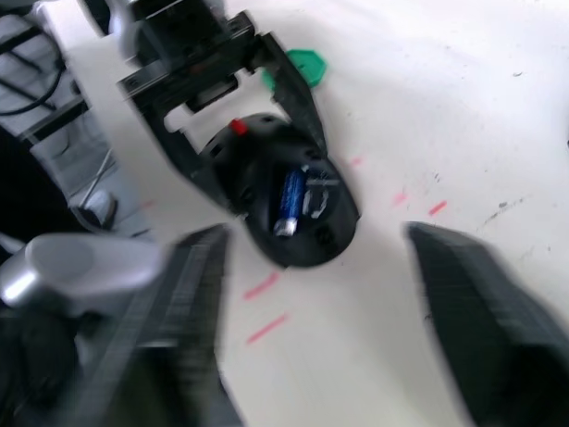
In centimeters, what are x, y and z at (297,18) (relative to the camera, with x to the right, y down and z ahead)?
(1.1, -16.3, 29.6)

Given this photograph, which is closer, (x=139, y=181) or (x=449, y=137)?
(x=449, y=137)

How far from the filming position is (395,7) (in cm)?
27.7

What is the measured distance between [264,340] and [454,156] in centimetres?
13.9

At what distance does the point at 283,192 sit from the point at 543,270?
0.121m

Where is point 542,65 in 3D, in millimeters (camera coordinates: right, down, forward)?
(157, -90, 216)

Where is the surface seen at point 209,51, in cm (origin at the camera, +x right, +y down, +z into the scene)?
(-3.8, -8.2, 17.9)

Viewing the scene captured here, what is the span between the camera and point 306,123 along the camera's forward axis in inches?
7.68

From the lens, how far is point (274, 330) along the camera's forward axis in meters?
0.168

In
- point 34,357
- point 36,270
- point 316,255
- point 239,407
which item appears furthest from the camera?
point 36,270

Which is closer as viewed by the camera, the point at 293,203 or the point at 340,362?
the point at 340,362

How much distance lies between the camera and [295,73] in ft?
0.636

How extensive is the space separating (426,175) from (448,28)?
132 millimetres

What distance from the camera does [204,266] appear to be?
0.245ft

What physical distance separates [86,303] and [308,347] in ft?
0.969

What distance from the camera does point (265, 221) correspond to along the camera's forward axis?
0.177m

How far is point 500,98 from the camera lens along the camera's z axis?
209 millimetres

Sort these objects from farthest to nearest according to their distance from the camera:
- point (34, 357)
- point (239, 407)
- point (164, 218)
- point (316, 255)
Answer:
point (34, 357) > point (164, 218) > point (316, 255) > point (239, 407)

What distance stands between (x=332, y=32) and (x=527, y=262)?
213 mm

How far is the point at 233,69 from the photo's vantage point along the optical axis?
0.664 ft

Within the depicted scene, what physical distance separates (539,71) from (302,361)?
21.7cm

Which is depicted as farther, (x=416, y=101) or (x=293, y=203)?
(x=416, y=101)

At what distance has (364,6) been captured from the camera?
28.5cm
